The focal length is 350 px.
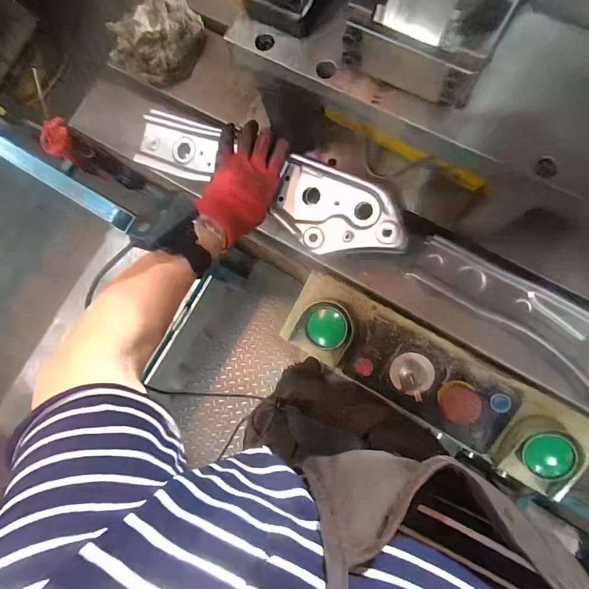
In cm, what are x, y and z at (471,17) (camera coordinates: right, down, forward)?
(14.2, -22.2, 27.2)

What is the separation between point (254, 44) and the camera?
0.381 meters

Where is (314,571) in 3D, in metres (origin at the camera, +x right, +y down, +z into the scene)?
(0.010, 0.139, 0.175)

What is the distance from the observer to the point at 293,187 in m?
0.489

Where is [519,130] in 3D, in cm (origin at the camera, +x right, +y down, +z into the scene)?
(28.1, -20.5, 42.4)

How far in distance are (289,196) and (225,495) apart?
1.257 ft

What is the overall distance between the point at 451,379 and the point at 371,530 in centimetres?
40.2

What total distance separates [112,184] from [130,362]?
2.034ft

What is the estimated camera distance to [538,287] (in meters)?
0.501

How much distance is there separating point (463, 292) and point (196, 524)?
18.77 inches

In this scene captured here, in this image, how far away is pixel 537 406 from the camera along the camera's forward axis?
51.1 centimetres

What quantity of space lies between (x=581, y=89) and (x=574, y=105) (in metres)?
0.016

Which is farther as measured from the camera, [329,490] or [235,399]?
[235,399]

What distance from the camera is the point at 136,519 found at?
0.169m

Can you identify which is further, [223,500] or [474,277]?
[474,277]

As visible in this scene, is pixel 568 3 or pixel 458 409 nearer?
pixel 568 3

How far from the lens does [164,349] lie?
105.1cm

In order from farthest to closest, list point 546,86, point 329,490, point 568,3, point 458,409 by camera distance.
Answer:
point 458,409, point 546,86, point 568,3, point 329,490

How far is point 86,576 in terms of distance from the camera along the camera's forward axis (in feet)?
0.463

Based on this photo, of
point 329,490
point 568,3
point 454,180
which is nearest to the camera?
point 329,490

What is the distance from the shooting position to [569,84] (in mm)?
372

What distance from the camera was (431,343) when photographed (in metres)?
0.554
